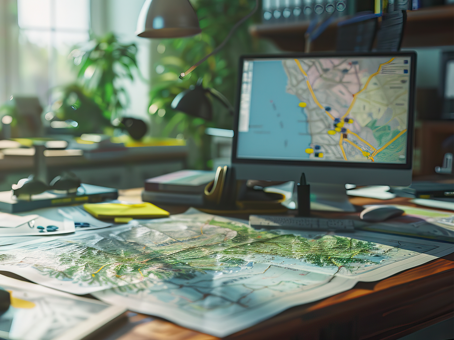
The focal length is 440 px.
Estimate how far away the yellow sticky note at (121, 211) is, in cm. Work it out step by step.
Edge pixels: (85, 210), (165, 210)
Physical size ~ 20.3 cm
Size in pixels = 165 - 85 = 80 px
Distance from the camera = focal length * physical size / size in pixels = 440 * 20.3 / 80 = 111.7 cm
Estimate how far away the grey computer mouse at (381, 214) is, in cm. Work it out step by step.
Edge pixels: (360, 213), (403, 212)
Physical size ~ 10.8 cm
Size in pixels = sqrt((403 - 360)**2 + (213 - 212)**2) = 43 px
Distance from the camera = focal length * physical size / size in pixels = 440 * 10.8 / 43 = 110.5 cm
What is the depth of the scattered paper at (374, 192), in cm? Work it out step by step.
Edge pixels: (346, 194), (395, 194)
Physical size ~ 16.4 cm
Size in pixels = 395 - 346 = 49 px
Distance from the camera = focal length * physical size / size in pixels = 440 * 16.4 / 49 = 147.3 cm
